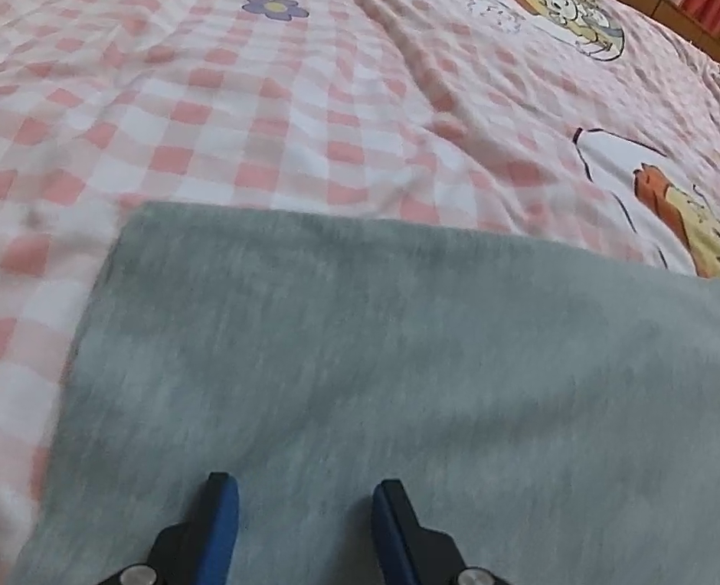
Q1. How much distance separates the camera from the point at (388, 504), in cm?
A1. 10.1 centimeters

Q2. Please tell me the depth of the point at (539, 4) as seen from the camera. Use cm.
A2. 64.6 centimeters

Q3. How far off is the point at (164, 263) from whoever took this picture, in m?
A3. 0.138 meters

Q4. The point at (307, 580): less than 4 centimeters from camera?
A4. no

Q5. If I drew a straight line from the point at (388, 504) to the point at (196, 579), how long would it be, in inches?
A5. 1.9 inches

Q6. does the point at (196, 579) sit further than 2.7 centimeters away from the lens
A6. yes

